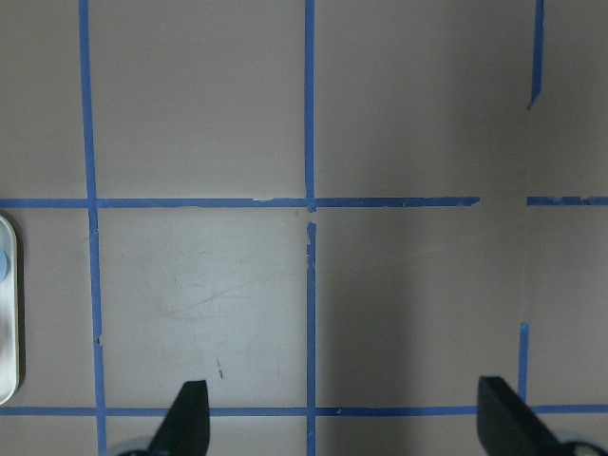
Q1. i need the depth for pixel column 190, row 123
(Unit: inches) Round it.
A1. 19

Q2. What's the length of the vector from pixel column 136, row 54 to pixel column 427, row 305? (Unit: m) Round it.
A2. 0.42

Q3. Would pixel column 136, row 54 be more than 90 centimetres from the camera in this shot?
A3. No.

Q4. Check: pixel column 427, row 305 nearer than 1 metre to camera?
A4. Yes.

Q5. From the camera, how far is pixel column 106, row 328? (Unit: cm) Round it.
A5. 49

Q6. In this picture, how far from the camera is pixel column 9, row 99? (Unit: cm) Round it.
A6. 47

